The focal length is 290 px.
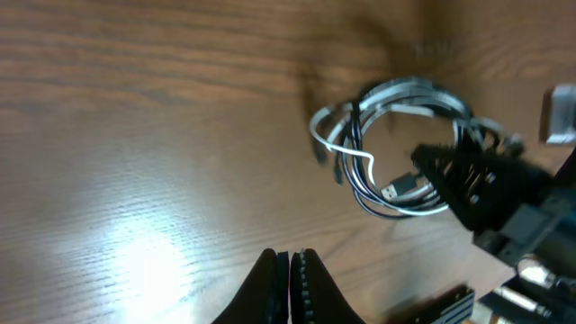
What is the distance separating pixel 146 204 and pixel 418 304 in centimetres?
47.6

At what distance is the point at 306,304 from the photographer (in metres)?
0.07

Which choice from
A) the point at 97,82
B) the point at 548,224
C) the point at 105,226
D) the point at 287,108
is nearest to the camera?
the point at 548,224

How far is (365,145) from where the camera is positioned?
361 millimetres

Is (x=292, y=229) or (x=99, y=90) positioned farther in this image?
(x=292, y=229)

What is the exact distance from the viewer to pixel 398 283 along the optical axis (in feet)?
1.51

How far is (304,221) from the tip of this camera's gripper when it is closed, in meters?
0.25

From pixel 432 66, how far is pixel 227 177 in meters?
0.31

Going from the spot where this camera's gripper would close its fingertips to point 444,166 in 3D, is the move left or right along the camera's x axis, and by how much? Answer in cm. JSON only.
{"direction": "right", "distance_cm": 13.4}

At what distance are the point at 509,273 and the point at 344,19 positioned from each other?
69.4cm

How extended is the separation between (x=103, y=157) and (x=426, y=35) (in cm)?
38.4

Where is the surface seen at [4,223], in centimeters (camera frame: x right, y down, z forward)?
(-20.9, 4.5, 21.1)

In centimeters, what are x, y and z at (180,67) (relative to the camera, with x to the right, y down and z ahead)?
(-9.2, -8.0, 24.3)

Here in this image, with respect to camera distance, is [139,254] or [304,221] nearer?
[139,254]

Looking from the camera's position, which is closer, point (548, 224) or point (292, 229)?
point (548, 224)

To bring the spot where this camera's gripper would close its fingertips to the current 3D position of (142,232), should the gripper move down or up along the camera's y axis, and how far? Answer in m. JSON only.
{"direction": "down", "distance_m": 0.029}

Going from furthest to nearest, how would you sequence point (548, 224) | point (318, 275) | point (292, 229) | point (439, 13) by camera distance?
point (439, 13) > point (292, 229) > point (548, 224) > point (318, 275)

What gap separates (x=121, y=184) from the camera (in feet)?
0.79

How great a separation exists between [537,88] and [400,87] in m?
0.47

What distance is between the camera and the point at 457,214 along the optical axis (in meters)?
0.24

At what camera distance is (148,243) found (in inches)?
10.37

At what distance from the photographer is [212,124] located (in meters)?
0.27

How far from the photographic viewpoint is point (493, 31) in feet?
1.42

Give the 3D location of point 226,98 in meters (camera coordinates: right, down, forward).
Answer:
(-0.058, -0.058, 0.267)

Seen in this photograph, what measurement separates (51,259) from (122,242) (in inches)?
1.97

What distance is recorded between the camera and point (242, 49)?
0.867 ft

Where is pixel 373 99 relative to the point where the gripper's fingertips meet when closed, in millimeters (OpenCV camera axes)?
(70, -86, 148)
